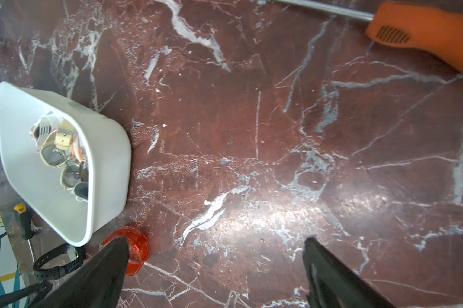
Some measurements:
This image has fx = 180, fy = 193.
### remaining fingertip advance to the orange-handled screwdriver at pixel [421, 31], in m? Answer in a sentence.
Moving straight along its axis, the tool tip reaches the level of the orange-handled screwdriver at pixel [421, 31] after 0.058 m.

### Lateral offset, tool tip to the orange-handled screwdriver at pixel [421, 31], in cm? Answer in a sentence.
The side offset from the fingertips to the orange-handled screwdriver at pixel [421, 31] works out to 11.9 cm to the right.

